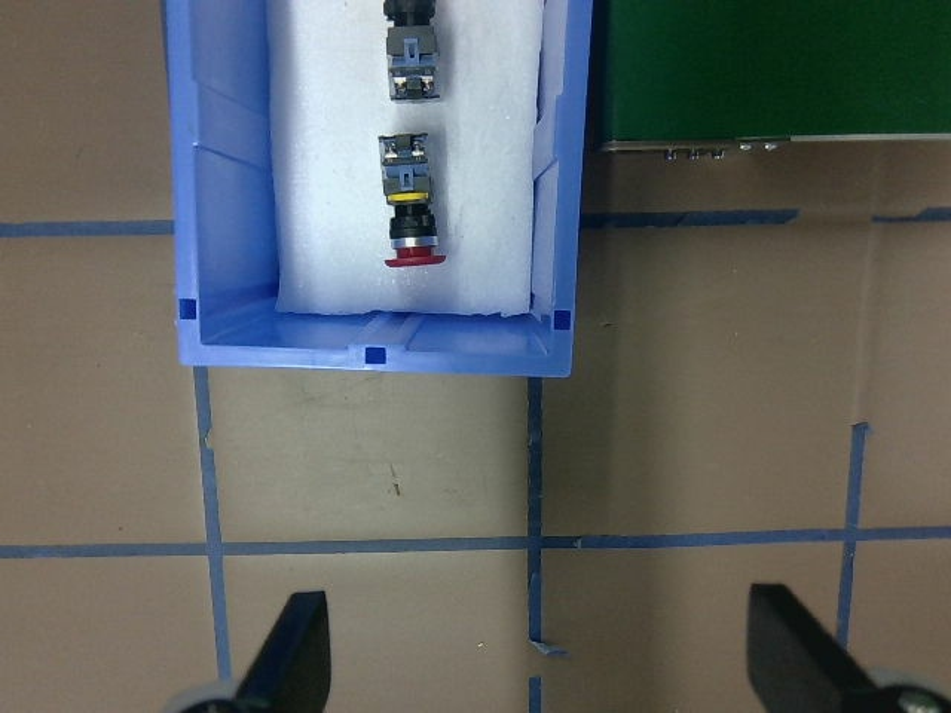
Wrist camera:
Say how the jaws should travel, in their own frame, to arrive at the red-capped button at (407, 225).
56mm to the left; 111mm up; 272mm forward
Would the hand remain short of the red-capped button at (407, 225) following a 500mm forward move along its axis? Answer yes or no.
no
